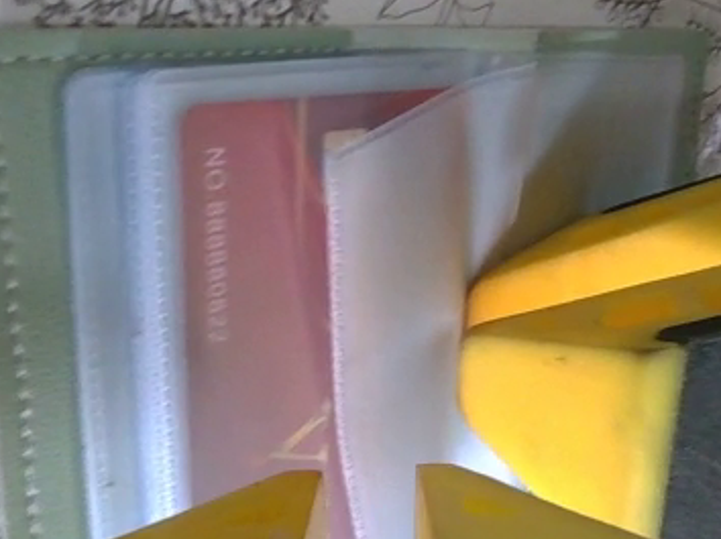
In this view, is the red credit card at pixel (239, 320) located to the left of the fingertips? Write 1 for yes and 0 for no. 1
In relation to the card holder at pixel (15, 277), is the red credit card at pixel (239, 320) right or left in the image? right
